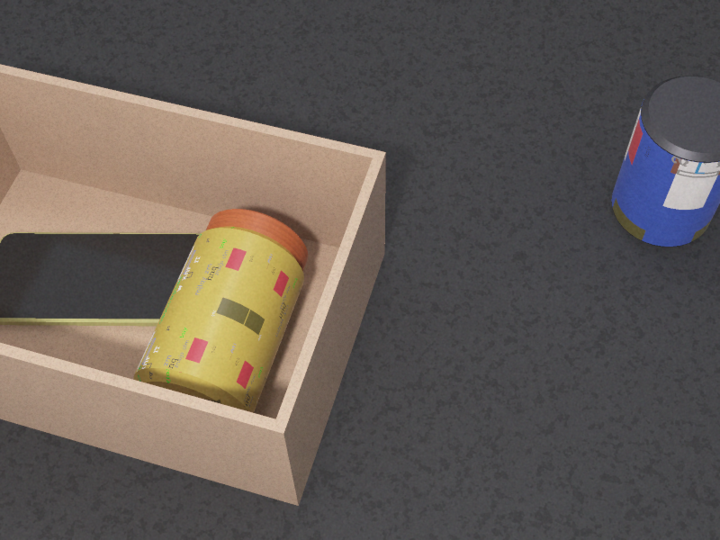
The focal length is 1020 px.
The z-distance from the camera to the can near (671, 164) is 674 millimeters.
The estimated depth of the phone near (89, 277) from the camera is 735 millimeters.
Looking through the camera, point (618, 153) is about 800 millimeters away.
The jar near (228, 310) has a depth from the camera of 640 millimeters.
In this image, the depth of point (365, 462) is roughly 671 millimeters.
The distance from the camera to point (475, 480) is 663 millimeters.
